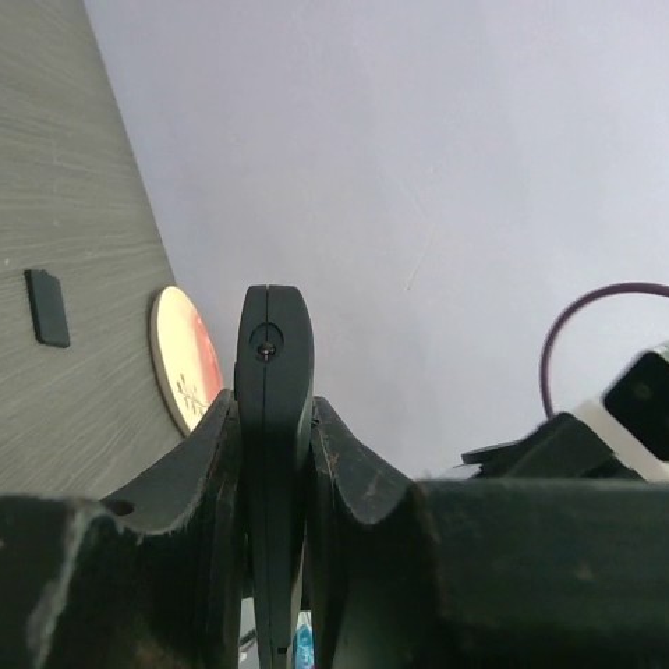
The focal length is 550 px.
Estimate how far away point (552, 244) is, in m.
0.752
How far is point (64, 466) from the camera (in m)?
0.380
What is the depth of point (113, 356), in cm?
50.4
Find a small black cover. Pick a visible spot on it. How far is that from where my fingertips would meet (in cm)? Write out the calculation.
Where the fingertips would meet: pixel (274, 404), depth ~ 14.9 cm
Small black cover: pixel (46, 308), depth ~ 40.6 cm
Ahead = object depth - fingertip depth = 40.6 - 14.9 = 25.7 cm
Right of the fingertips ~ -17.6 cm
Down from the fingertips ~ -4.0 cm
Distance = sqrt(ahead**2 + right**2 + down**2) = sqrt(25.7**2 + (-17.6)**2 + (-4.0)**2) = 31.4 cm
